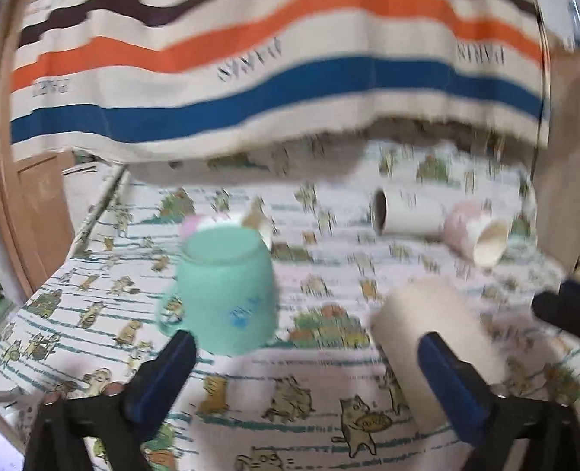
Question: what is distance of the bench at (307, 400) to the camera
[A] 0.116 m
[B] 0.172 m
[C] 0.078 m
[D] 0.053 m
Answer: B

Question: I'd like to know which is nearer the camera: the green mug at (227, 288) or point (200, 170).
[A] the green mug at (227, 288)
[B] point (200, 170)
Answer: A

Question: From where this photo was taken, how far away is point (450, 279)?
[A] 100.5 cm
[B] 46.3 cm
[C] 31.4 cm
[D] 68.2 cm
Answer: C

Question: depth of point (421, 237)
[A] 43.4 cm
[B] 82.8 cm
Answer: A

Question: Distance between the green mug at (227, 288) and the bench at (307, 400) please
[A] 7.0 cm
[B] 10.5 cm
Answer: B

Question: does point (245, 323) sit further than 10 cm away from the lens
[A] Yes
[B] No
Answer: A

